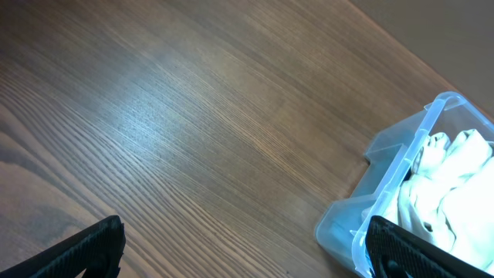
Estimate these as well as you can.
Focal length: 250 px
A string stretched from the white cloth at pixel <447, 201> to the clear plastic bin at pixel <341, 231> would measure thirteen centimetres.
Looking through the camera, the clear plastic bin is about thirty-three centimetres away.
